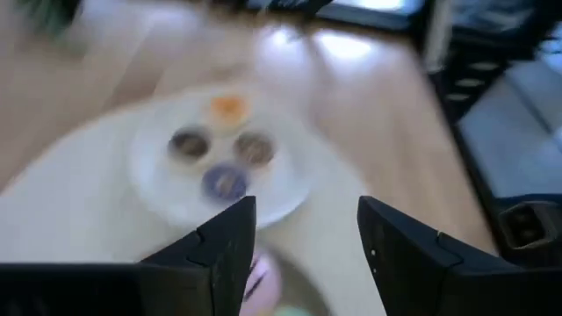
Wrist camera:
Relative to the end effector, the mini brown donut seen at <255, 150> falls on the left.
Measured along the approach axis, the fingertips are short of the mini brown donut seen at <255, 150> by 7.9 inches.
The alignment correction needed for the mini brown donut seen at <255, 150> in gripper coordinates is 1.7 inches left and 1.6 inches down.
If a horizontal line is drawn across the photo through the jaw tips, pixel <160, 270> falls below it.
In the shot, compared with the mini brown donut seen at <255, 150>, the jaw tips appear lower.
